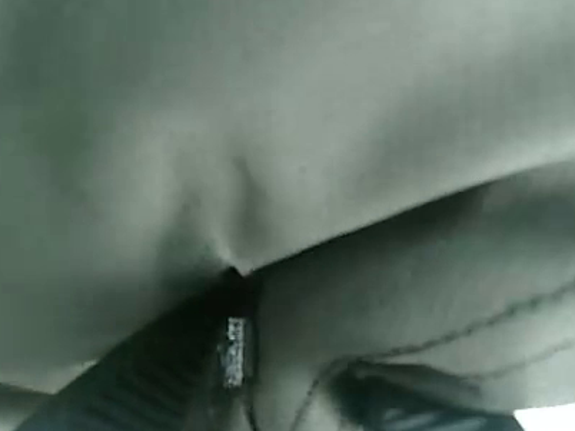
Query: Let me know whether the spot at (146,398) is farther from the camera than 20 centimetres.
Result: No.
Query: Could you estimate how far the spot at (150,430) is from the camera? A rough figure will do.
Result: 9 centimetres.
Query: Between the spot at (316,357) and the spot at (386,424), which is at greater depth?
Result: The spot at (316,357).
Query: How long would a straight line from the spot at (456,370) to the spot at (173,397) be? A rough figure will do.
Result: 4 centimetres.
